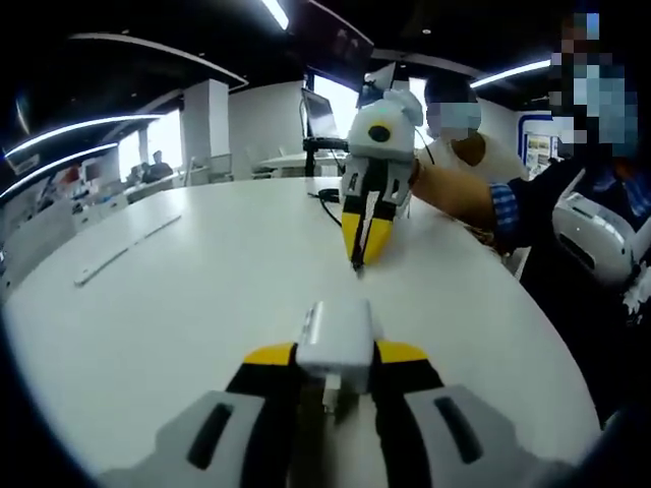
Let me check the distance from the point at (257, 177) to the point at (198, 251). (Unit: inches)
98.3 inches
I want the one farther from the camera, the point at (257, 177) or the point at (282, 245).
The point at (257, 177)
How far apart, point to point, are the point at (410, 243) and the point at (209, 239)? (Unit: inches)
11.2 inches
What is the distance between the camera and the point at (410, 243)? (Unit: inches)
10.3 inches
Please compare the point at (177, 101) and the point at (209, 239) and say which is nearer to the camera.
The point at (209, 239)
the depth at the point at (464, 238)? (Unit: inches)
10.8 inches
